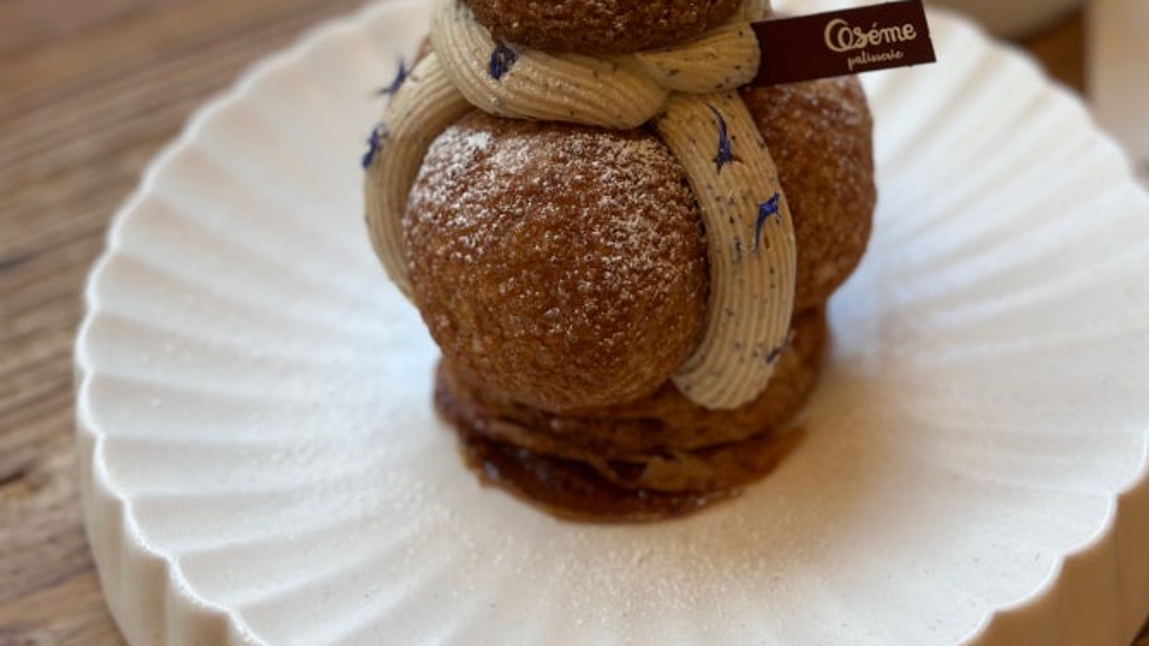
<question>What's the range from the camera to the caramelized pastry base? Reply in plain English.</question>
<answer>The caramelized pastry base appears at a camera distance of 452 mm.</answer>
